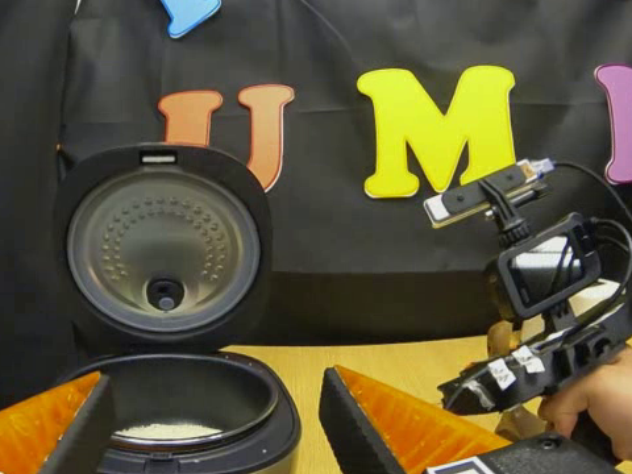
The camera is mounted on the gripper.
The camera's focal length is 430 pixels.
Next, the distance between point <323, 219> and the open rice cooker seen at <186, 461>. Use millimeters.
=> about 636mm
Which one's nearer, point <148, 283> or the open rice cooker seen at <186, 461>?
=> the open rice cooker seen at <186, 461>
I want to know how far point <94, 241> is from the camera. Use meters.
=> about 0.362m
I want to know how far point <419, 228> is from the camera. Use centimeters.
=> about 79.4cm
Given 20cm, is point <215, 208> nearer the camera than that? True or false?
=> false
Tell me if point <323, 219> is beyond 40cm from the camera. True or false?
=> true
